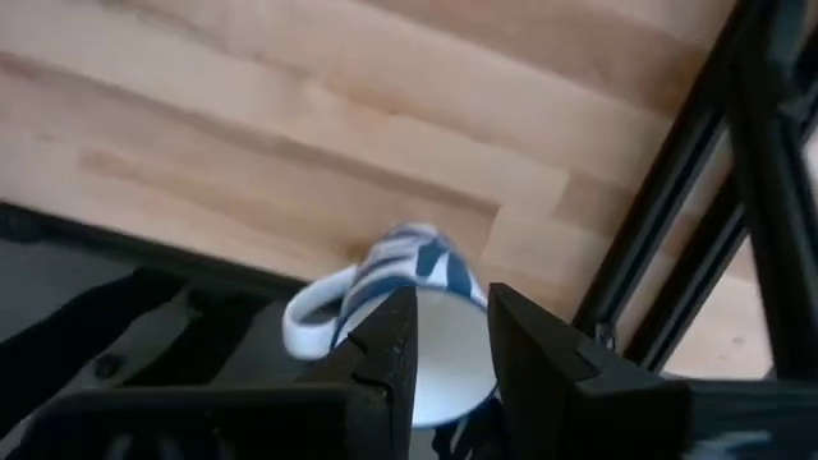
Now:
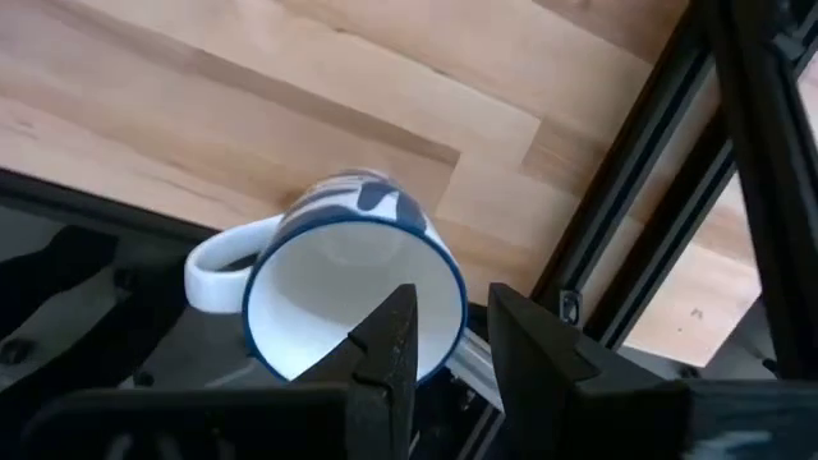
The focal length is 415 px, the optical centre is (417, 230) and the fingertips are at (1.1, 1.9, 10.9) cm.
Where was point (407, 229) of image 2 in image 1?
[456, 292]
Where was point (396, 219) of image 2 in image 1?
[447, 284]
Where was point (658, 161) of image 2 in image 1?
[685, 203]
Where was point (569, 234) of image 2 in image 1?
[603, 270]
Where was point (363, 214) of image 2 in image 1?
[421, 281]
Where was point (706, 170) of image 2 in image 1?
[732, 210]
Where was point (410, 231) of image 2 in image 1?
[459, 294]
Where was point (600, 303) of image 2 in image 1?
[636, 335]
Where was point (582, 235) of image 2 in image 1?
[615, 271]
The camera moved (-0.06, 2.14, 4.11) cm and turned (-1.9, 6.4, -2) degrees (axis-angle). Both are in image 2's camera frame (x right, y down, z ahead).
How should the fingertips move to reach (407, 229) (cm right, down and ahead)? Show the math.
Match in image 1: (456, 292)
Lens distortion: small
Corrected for the turn = (456, 292) rotated by (1.9, -6.4, 2) degrees = (408, 278)
Shift in y = 278 - 229 = 49 px
Pixels from centre = 278 - 230 = 48 px
Depth = (focal length * move down - pixels from centre * move ahead) / shift = (415 * 2.14 - 48 * 4.11) / 49 = (888.1 - 197.28) / 49 = 690.82 / 49 = 14.1 cm
Right of the camera = (x - centre x) * depth / focal length = (407 - 417) * 14.1 / 415 = -0.3 cm
Down from the camera = (y - centre y) * depth / focal length = (229 - 230) * 14.1 / 415 = 0.0 cm
Offset = (right, down, depth) - fingertips = (-0.3, 0.0, 14.1) - (1.1, 1.9, 10.9) = (-1.4, -1.9, 3.2) cm
Between the fingers? no
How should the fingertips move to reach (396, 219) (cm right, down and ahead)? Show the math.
Match in image 1: (447, 284)
Lens distortion: small
Corrected for the turn = (447, 284) rotated by (1.9, -6.4, 2) degrees = (399, 270)
Shift in y = 270 - 219 = 51 px
Pixels from centre = 270 - 230 = 40 px
Depth = (focal length * move down - pixels from centre * move ahead) / shift = (415 * 2.14 - 40 * 4.11) / 51 = (888.1 - 164.4) / 51 = 723.7 / 51 = 14.2 cm
Right of the camera = (x - centre x) * depth / focal length = (396 - 417) * 14.2 / 415 = -0.7 cm
Down from the camera = (y - centre y) * depth / focal length = (219 - 230) * 14.2 / 415 = -0.4 cm
Offset = (right, down, depth) - fingertips = (-0.7, -0.4, 14.2) - (1.1, 1.9, 10.9) = (-1.8, -2.3, 3.3) cm
Between the fingers? no
